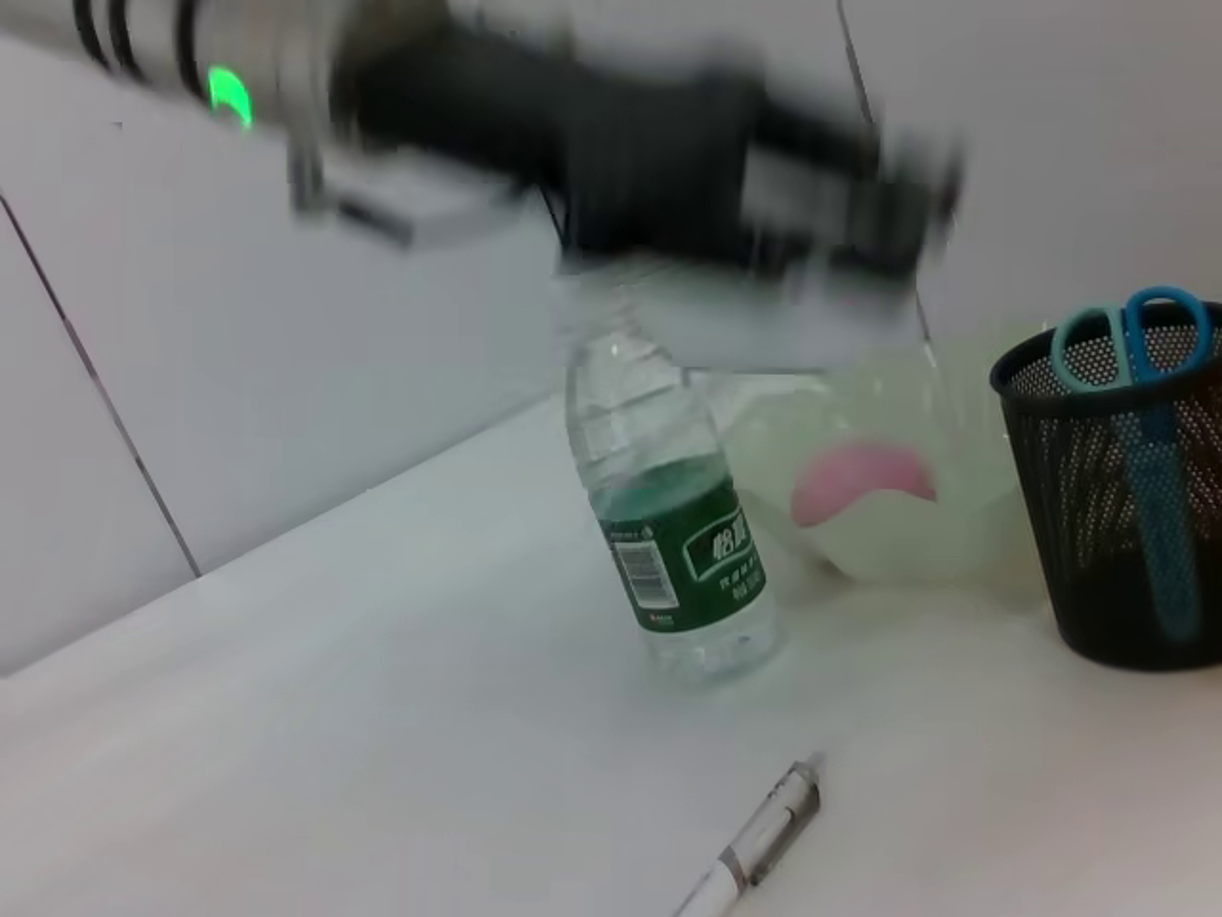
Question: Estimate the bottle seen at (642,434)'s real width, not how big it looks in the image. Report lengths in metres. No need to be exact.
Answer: The span of the bottle seen at (642,434) from edge to edge is 0.06 metres.

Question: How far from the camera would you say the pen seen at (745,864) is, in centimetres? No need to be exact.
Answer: In this image, the depth of the pen seen at (745,864) is roughly 36 centimetres.

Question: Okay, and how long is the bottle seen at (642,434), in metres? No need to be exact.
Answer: The length of the bottle seen at (642,434) is about 0.16 metres.

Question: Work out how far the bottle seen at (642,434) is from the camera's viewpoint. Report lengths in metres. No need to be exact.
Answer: The bottle seen at (642,434) appears at a camera distance of 0.46 metres.

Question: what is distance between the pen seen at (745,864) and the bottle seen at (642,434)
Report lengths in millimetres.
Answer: In the real scene, the pen seen at (745,864) and the bottle seen at (642,434) are separated by 168 millimetres, point to point.

